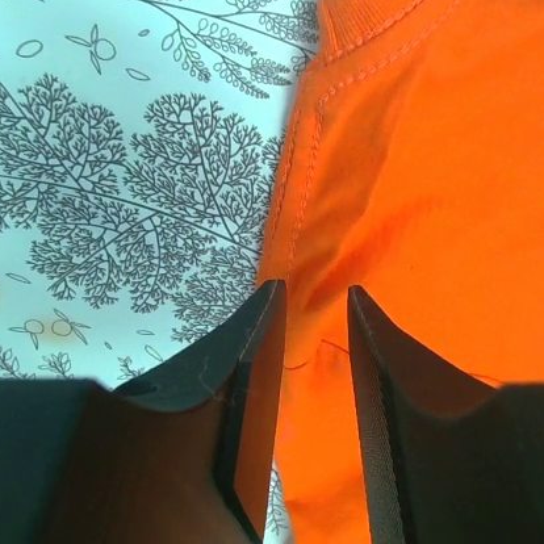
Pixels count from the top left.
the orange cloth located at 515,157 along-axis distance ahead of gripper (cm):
4.7
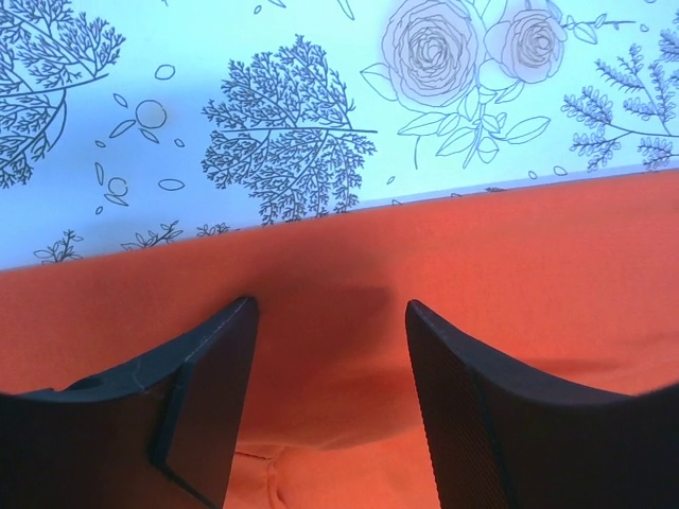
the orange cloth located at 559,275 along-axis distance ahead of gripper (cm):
2.8
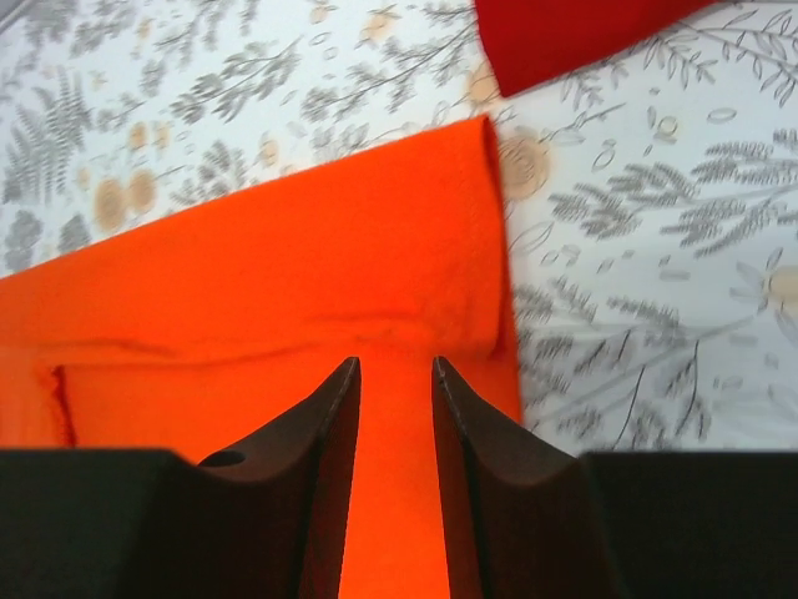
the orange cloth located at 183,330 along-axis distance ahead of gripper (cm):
10.5
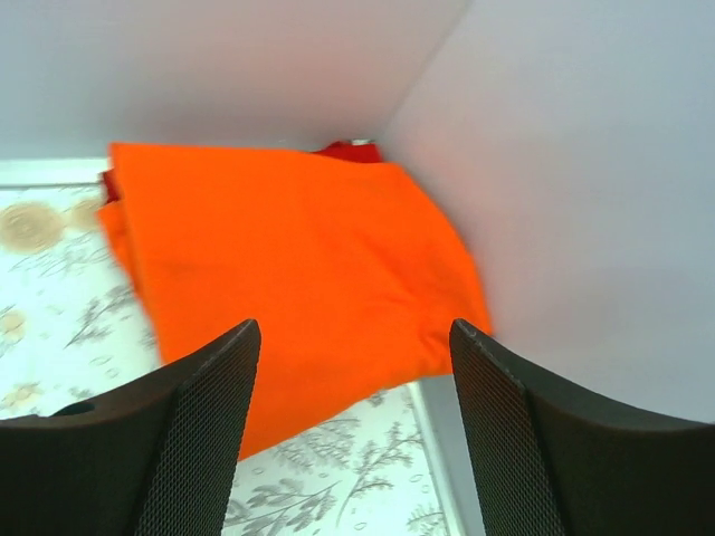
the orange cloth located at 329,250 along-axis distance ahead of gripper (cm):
13.2
